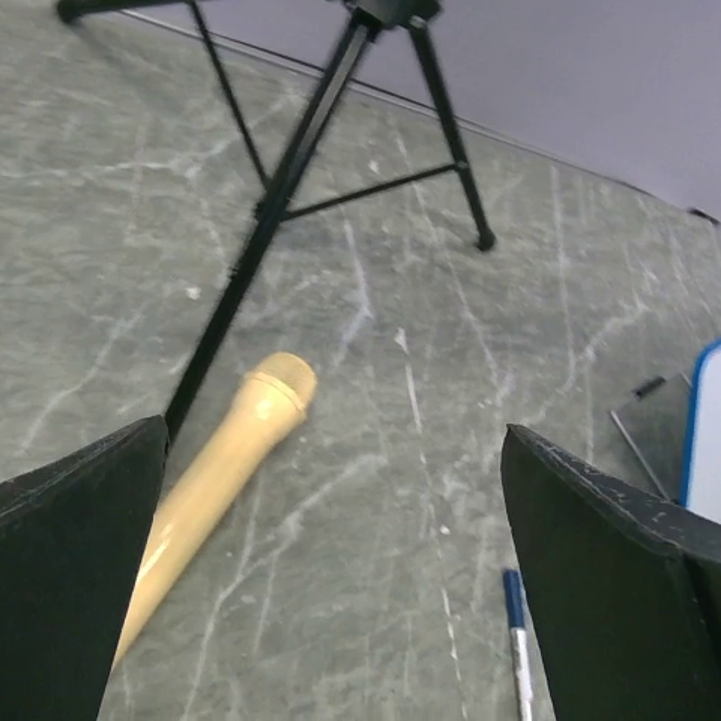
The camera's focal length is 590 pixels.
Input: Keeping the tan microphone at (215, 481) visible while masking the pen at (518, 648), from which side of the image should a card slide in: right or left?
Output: right
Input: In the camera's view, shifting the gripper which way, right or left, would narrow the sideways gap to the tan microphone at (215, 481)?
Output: left
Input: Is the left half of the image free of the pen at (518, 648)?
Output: yes
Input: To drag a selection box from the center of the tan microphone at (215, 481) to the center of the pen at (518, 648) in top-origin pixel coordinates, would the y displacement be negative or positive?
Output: positive
